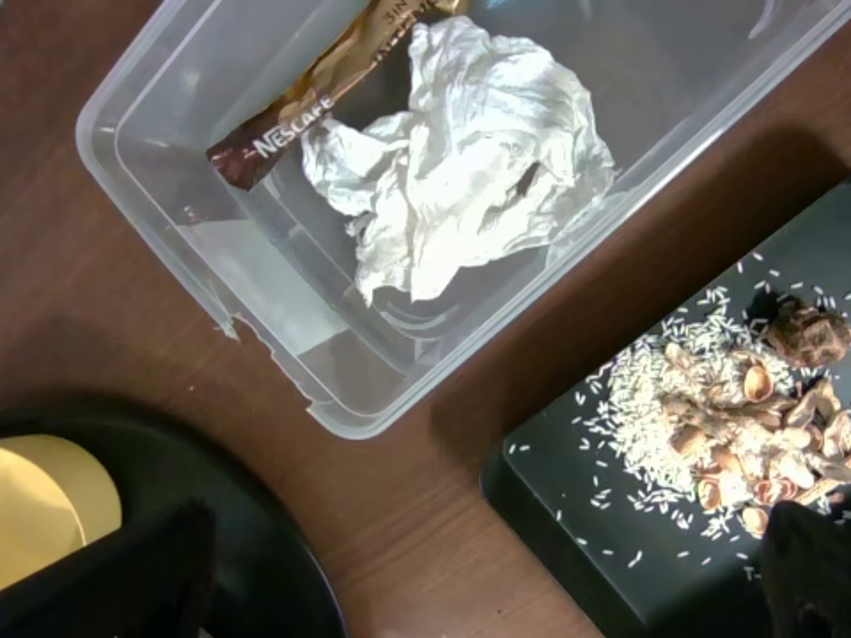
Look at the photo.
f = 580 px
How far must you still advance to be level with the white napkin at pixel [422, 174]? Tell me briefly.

0.221 meters along the approach axis.

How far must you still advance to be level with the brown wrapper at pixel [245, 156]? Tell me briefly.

0.234 meters along the approach axis.

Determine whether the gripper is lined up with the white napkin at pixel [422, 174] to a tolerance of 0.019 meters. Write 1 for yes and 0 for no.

0

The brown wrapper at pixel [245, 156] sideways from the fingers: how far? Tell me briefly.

Probably 0.127 meters to the left.

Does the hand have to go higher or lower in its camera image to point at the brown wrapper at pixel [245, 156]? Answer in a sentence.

Go up.

